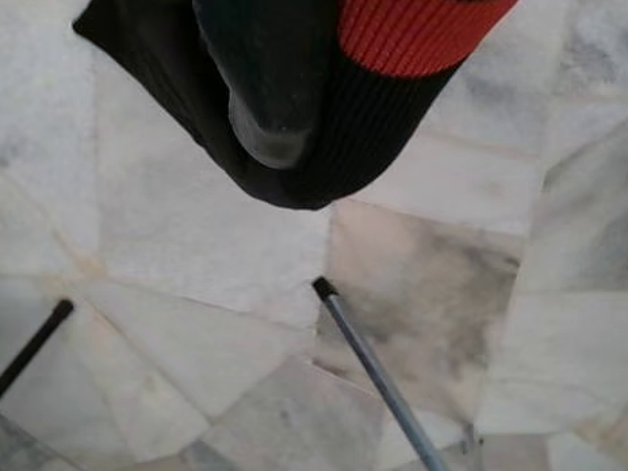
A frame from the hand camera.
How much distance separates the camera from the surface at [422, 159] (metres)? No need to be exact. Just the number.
0.73
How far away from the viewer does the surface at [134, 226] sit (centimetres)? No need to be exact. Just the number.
72
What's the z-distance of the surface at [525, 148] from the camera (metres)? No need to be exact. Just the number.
0.74
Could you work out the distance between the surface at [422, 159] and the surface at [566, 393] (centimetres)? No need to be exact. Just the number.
52
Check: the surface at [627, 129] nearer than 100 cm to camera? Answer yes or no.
yes
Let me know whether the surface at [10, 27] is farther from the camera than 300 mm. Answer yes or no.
yes
